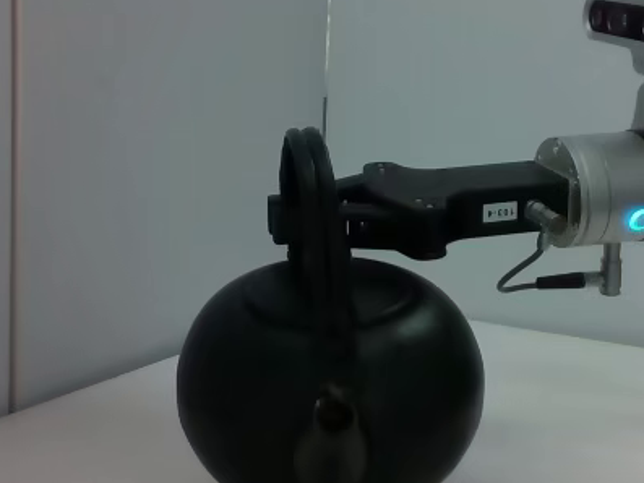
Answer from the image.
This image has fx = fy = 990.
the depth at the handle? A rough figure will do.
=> 0.38 m
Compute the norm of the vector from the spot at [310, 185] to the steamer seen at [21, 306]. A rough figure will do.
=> No steamer in view, so I can't say.
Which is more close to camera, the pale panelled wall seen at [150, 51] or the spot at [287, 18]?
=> The pale panelled wall seen at [150, 51]
